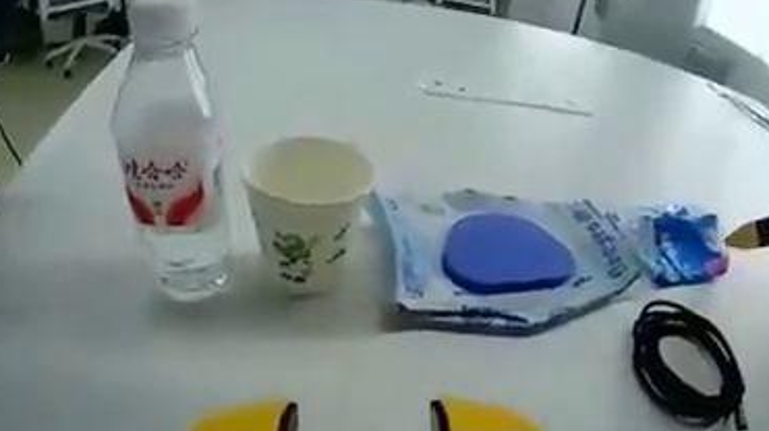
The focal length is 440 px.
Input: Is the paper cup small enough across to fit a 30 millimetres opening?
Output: No
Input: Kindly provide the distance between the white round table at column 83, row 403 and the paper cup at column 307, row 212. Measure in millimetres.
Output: Just about 166 millimetres.
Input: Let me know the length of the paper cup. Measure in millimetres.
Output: Maybe 96 millimetres.
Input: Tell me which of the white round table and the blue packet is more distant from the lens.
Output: I think the blue packet.
